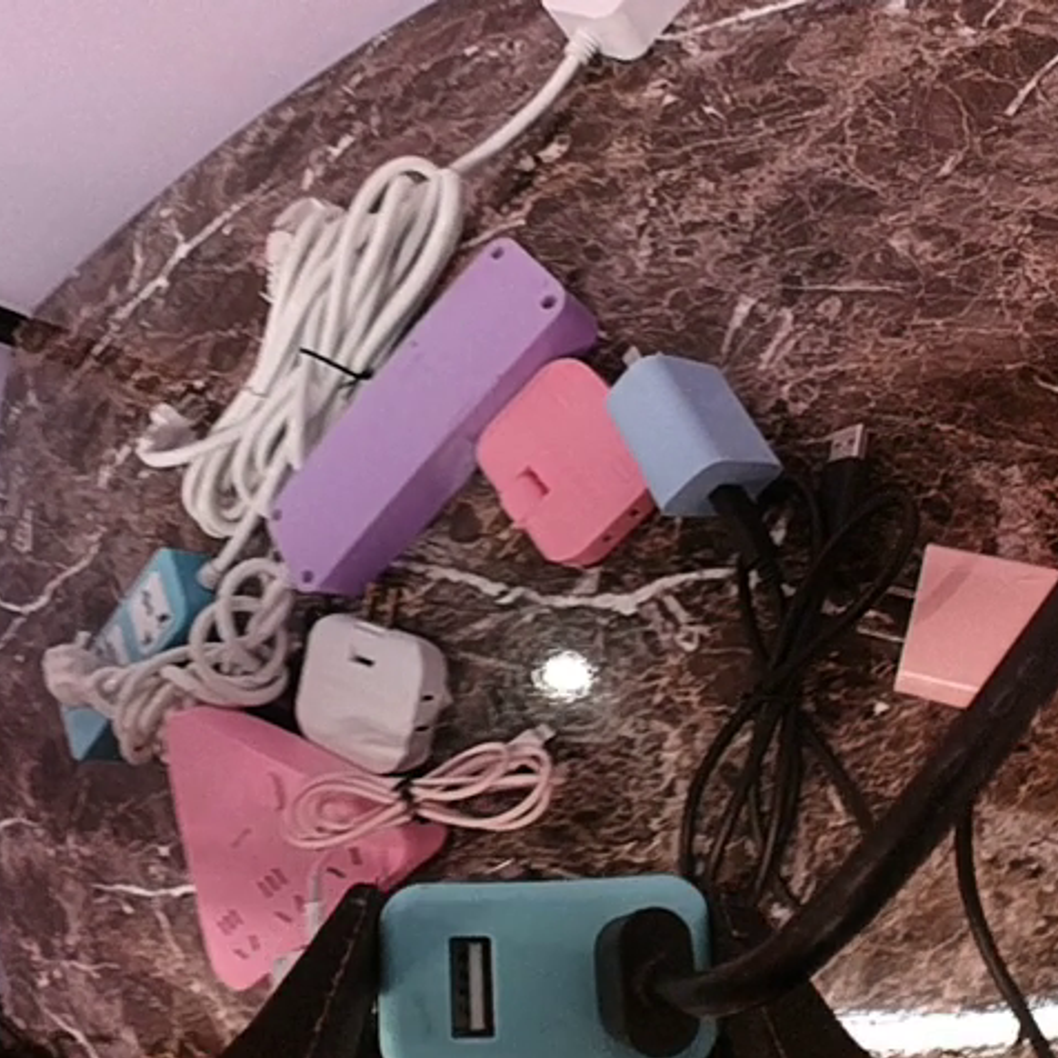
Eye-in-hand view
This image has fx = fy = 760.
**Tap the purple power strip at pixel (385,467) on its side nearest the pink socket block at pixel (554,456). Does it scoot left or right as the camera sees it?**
Left.

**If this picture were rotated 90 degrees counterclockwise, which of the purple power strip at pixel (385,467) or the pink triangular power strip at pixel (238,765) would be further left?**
The purple power strip.

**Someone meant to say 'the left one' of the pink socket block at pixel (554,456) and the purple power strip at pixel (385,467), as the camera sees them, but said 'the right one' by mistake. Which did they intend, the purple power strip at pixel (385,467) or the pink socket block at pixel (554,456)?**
The purple power strip.

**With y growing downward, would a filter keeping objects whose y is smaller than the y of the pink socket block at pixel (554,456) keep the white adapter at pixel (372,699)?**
No.

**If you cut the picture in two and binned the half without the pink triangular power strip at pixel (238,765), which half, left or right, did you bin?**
Right.

